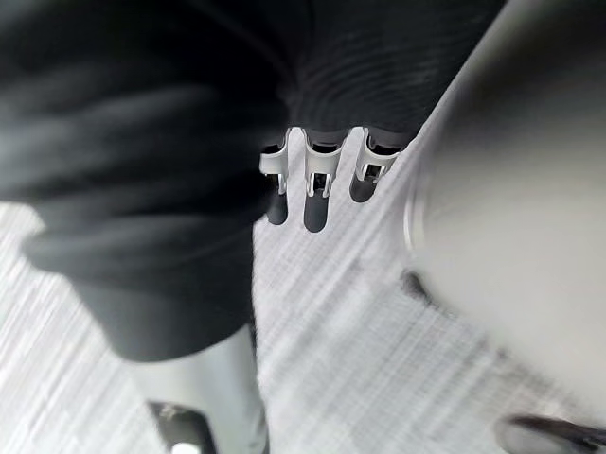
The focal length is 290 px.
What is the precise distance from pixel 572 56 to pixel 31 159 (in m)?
0.18

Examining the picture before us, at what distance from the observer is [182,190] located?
43mm

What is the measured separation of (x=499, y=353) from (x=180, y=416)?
0.55 meters

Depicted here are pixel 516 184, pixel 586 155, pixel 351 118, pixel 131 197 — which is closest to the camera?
pixel 131 197

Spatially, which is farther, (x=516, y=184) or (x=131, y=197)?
(x=516, y=184)

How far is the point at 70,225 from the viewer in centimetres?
4.1

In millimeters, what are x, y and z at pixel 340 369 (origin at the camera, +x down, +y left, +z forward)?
(257, -89, 552)

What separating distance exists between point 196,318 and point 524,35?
17.8 cm

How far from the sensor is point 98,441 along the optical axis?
82.2 centimetres

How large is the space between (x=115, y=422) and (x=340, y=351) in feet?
2.35

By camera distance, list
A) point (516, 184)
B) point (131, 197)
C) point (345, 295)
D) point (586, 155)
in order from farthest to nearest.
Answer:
point (345, 295), point (516, 184), point (586, 155), point (131, 197)

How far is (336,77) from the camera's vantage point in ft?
0.20

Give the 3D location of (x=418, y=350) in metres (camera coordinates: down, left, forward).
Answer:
(0.200, -0.219, 0.500)

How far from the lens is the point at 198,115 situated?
4.0cm

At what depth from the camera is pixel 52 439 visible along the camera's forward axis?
0.93m

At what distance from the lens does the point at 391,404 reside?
501 mm

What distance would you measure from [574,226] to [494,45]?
9.6 centimetres

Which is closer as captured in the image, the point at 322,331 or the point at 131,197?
the point at 131,197

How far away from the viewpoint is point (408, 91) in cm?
6.6

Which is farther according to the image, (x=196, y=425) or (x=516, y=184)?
(x=516, y=184)

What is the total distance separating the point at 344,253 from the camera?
59.6cm

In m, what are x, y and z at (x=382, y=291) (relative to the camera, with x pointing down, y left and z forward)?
(0.105, -0.168, 0.547)

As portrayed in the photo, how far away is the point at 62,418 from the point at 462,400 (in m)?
1.20
